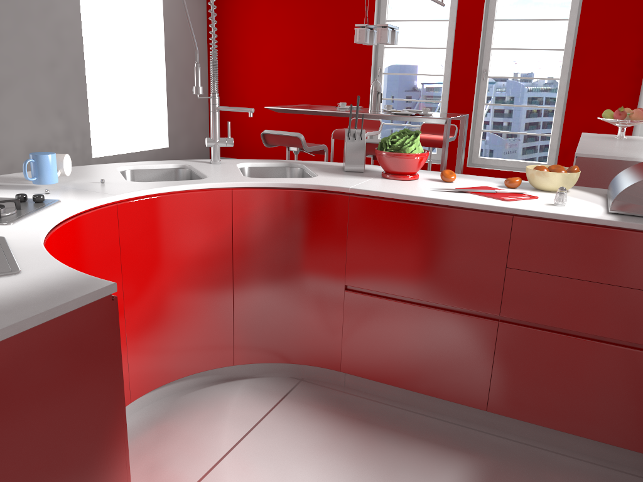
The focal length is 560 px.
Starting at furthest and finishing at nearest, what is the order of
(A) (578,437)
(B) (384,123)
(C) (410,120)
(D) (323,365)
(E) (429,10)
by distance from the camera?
(B) (384,123), (E) (429,10), (C) (410,120), (D) (323,365), (A) (578,437)

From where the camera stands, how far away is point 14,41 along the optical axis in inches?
209

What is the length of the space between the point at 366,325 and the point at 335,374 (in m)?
0.32

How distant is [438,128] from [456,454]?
4.39m

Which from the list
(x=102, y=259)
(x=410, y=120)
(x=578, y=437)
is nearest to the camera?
(x=102, y=259)

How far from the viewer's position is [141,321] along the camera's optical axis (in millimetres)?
2042

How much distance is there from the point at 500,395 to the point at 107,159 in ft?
18.8

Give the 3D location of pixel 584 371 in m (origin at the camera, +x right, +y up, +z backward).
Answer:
(0.90, -0.45, -1.91)

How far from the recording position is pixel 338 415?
2.20m

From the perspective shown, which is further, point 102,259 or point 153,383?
point 153,383

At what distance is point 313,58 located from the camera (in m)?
7.26

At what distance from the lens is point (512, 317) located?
197cm

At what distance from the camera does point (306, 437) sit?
2061 mm

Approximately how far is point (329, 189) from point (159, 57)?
19.4ft

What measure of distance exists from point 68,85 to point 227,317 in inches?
187

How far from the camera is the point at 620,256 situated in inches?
69.7

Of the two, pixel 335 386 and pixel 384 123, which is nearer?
pixel 335 386

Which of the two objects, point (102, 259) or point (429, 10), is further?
point (429, 10)

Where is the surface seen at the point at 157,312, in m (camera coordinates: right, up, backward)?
(-0.62, -0.27, -2.09)

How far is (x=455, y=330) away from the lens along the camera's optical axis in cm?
207

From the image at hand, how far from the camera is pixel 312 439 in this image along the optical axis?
205 centimetres

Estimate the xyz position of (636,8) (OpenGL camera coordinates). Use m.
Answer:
(3.19, 2.35, -5.63)

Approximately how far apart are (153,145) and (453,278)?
6392mm
